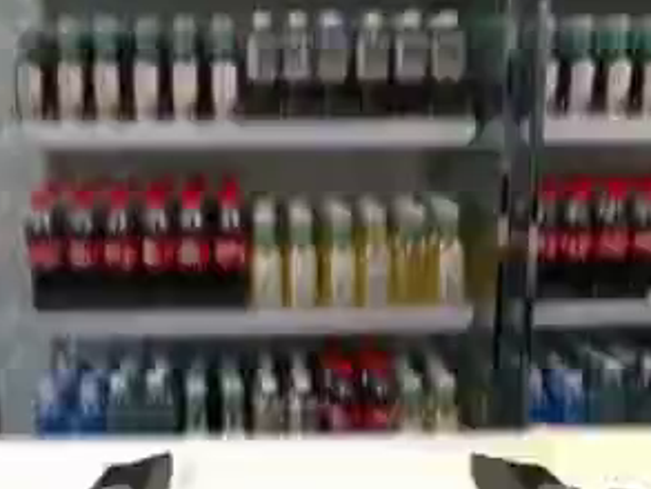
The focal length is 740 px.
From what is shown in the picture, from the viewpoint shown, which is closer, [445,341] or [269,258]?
[269,258]

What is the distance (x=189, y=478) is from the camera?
1.951 feet

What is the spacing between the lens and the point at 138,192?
1.462 metres

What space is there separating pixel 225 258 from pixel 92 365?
41.3 cm

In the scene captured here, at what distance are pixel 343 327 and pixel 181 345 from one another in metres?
0.421

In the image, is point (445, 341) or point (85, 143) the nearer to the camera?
point (85, 143)

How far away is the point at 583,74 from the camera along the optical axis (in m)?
1.475

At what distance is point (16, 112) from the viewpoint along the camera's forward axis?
1.372m

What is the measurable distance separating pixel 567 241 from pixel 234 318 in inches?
26.62

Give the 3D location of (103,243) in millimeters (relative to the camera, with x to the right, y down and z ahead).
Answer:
(-427, -1, 1387)

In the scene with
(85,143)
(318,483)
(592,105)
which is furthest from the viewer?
(592,105)

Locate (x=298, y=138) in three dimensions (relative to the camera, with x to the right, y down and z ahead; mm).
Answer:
(-52, -196, 1391)

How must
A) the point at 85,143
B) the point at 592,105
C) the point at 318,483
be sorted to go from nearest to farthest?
the point at 318,483 → the point at 85,143 → the point at 592,105

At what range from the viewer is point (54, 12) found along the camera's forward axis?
65.11 inches

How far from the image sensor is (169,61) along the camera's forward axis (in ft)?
4.591

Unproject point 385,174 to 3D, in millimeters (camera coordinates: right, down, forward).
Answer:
(139, -163, 1767)

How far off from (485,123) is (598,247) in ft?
1.150

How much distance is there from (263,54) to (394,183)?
511 mm

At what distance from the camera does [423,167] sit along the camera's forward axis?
1777 millimetres

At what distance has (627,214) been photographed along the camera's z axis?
1507mm

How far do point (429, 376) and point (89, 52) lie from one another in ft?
3.066

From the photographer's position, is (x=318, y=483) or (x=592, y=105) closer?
(x=318, y=483)

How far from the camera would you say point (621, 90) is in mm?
1486
